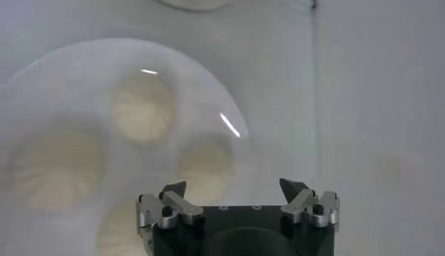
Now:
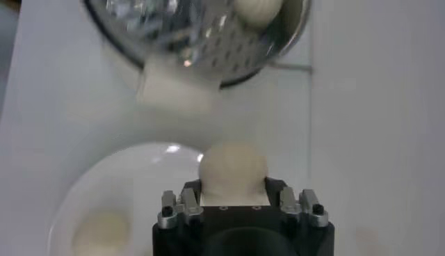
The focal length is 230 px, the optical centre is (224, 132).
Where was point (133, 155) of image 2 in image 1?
[113, 51]
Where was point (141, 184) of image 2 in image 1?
[123, 98]
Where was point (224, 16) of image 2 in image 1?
out of view
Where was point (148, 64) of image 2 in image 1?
out of view
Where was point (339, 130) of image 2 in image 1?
[355, 59]
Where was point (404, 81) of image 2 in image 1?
out of view
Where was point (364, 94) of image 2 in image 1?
[387, 13]
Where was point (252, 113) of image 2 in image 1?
[259, 36]
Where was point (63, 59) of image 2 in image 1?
out of view
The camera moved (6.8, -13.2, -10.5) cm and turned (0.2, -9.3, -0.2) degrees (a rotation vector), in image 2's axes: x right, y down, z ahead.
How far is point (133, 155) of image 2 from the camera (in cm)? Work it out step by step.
In image 1: (113, 51)
Lens distortion: small
Corrected for the turn = (113, 51) rotated by (-0.2, 9.3, 0.2) degrees = (156, 56)
Disparity in y = 56 - 155 = -99 px
Pixels from centre = 56 - 132 = -76 px
Depth = (focal length · move down - pixels from centre · move ahead) / disparity = (230 · (-13.2) - (-76) · (-10.5)) / (-99) = (-3036 - 798) / (-99) = -3834 / (-99) = 38.7 cm
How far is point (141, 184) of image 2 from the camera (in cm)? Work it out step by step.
In image 1: (123, 98)
Lens distortion: small
Corrected for the turn = (123, 98) rotated by (-0.2, 9.3, 0.2) degrees = (165, 100)
Disparity in y = 100 - 184 = -84 px
Pixels from centre = 100 - 132 = -32 px
Depth = (focal length · move down - pixels from centre · move ahead) / disparity = (230 · (-13.2) - (-32) · (-10.5)) / (-84) = (-3036 - 336) / (-84) = -3372 / (-84) = 40.1 cm
